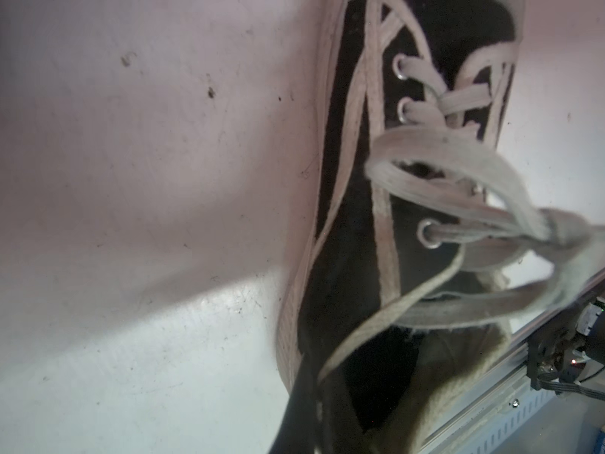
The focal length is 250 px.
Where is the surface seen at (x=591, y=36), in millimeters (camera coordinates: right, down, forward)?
(230, -141, 189)

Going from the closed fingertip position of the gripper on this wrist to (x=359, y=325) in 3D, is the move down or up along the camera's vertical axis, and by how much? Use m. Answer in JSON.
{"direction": "up", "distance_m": 0.018}

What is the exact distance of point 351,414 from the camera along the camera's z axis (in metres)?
0.065

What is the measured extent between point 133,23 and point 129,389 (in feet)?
0.486

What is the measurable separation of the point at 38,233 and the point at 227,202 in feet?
0.228

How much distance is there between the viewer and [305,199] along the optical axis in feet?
0.441

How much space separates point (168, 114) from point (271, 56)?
50 mm

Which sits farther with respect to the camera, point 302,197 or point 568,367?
point 568,367

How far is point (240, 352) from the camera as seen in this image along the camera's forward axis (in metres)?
0.143

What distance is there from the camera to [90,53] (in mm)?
93

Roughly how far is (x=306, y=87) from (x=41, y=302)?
140mm

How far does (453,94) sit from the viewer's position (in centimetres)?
9.5

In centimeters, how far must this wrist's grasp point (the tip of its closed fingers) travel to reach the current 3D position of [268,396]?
8.1

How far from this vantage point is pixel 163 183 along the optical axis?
110 millimetres

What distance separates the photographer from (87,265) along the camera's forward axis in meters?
0.109

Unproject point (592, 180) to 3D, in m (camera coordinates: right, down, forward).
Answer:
(0.286, -0.043, 0.236)

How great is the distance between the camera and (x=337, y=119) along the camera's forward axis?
0.098m

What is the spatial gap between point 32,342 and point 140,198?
6.9 cm

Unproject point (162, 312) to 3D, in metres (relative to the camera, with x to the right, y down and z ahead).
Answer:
(-0.066, 0.038, 0.124)

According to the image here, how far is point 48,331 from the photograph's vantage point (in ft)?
0.360

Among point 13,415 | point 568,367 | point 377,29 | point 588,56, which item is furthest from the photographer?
point 568,367

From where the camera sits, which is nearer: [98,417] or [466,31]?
[466,31]

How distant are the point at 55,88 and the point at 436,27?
14.2 cm

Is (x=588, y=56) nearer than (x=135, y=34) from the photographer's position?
No

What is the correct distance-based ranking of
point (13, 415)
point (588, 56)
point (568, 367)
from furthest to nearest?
point (568, 367) > point (588, 56) > point (13, 415)

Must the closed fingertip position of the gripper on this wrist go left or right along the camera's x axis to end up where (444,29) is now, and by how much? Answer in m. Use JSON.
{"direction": "right", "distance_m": 0.052}

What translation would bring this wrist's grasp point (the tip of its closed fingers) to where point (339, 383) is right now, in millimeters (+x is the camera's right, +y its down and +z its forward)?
(7, -5, -20)
